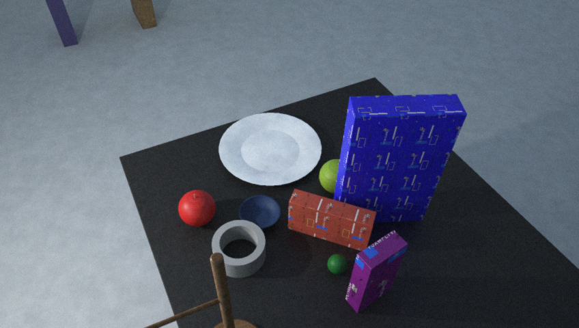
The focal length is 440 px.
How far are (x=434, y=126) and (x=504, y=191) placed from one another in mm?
1303

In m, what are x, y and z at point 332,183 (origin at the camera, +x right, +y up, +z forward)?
(0.096, -0.043, 0.970)

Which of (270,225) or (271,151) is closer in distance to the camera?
(270,225)

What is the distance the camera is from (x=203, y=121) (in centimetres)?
212.0

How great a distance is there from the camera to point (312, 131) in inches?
44.70

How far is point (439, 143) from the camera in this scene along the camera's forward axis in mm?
792

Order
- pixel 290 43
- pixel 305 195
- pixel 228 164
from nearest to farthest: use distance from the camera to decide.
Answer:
pixel 305 195 → pixel 228 164 → pixel 290 43

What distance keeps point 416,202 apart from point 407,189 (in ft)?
0.18

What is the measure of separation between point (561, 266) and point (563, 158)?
1.33 meters

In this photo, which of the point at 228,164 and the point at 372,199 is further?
the point at 228,164

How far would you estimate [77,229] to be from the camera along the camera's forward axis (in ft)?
5.53

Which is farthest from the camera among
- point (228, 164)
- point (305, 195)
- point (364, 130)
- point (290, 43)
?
point (290, 43)

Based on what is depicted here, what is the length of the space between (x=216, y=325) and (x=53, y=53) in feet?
7.46

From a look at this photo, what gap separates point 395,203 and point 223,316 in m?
0.45

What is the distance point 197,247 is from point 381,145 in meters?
0.43

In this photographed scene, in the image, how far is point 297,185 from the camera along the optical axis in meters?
1.03

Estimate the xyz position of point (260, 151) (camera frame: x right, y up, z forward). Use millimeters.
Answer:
(-73, 32, 1099)

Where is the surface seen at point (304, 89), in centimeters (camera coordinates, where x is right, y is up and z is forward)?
(7.8, 39.2, 231.1)

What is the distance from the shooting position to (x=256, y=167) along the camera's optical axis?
3.482ft

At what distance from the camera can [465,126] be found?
214.7 centimetres

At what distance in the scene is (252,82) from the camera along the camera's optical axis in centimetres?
234.4

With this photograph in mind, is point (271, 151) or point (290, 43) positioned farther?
point (290, 43)

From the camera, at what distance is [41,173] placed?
1.87m
